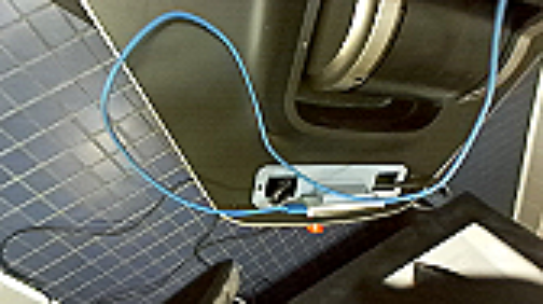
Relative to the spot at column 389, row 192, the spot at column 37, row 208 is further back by 18.7 centimetres.
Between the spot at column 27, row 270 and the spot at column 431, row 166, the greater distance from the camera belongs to the spot at column 27, row 270.
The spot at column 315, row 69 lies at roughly 24.4 centimetres from the camera.
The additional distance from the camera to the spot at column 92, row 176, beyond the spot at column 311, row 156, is 25.7 centimetres.
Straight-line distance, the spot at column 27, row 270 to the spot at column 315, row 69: 76.5 centimetres.
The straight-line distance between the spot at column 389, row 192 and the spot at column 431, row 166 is 8.1 centimetres.
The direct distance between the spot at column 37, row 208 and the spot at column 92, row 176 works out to 12.4 centimetres.
